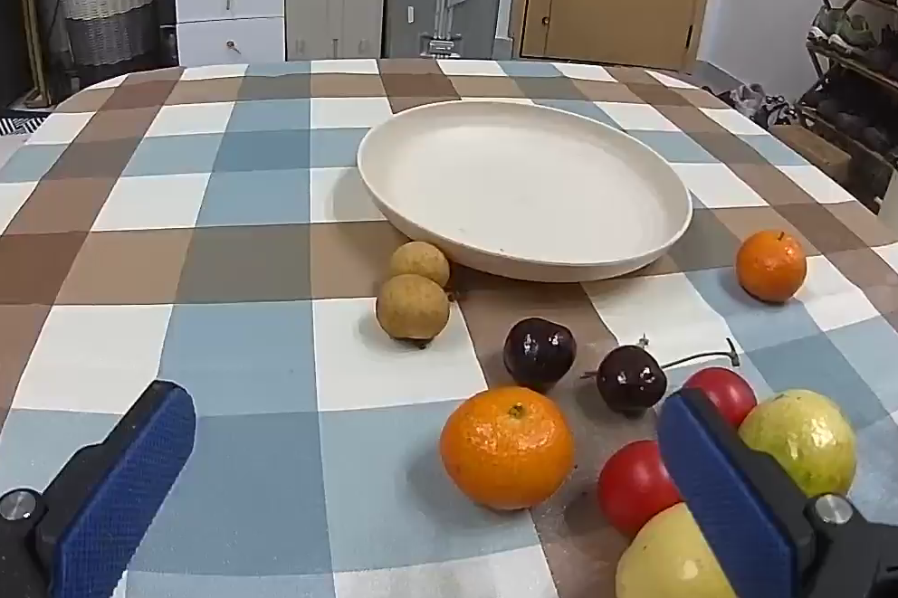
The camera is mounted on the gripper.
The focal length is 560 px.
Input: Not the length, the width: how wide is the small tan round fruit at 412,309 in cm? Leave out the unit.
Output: 3.4
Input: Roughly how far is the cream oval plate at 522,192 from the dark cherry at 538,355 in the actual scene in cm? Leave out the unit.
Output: 17.6
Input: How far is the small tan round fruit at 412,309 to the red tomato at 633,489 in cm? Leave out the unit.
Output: 12.4
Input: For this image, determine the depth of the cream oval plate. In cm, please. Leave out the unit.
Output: 38.3
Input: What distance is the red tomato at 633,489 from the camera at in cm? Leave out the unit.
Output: 16.6
